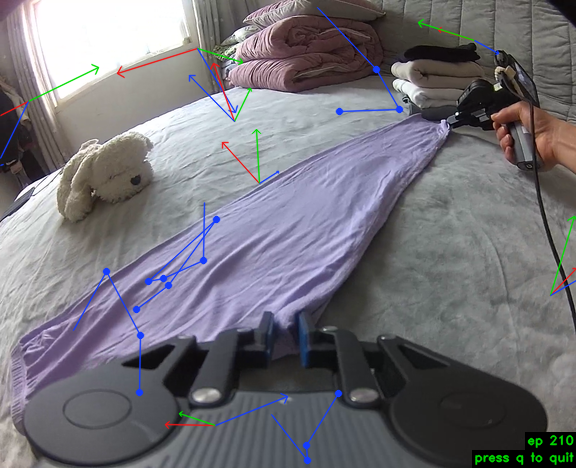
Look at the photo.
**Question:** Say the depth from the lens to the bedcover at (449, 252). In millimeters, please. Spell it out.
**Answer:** one hundred ninety-six millimetres

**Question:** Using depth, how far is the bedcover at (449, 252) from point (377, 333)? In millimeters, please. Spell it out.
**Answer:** one hundred two millimetres

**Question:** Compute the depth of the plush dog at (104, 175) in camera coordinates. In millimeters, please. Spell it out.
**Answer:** three hundred seventy-six millimetres

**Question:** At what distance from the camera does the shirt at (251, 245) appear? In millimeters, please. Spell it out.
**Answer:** two hundred forty-one millimetres

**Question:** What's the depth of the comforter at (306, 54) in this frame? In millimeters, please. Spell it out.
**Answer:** seven hundred ninety-five millimetres

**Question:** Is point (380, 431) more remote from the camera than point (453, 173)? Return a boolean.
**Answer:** false

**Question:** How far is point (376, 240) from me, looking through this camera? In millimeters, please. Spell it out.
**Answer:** two hundred twenty-three millimetres

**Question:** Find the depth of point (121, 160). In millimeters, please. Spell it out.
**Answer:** three hundred eighty-one millimetres

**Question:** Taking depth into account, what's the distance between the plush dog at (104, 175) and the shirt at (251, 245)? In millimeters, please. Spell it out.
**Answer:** three hundred thirty-eight millimetres

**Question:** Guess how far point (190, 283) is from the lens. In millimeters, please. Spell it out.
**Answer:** two hundred nineteen millimetres

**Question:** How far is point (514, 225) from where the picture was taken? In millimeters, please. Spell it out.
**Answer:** one hundred ninety-nine millimetres

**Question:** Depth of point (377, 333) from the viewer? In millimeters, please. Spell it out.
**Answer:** one hundred fifty-nine millimetres

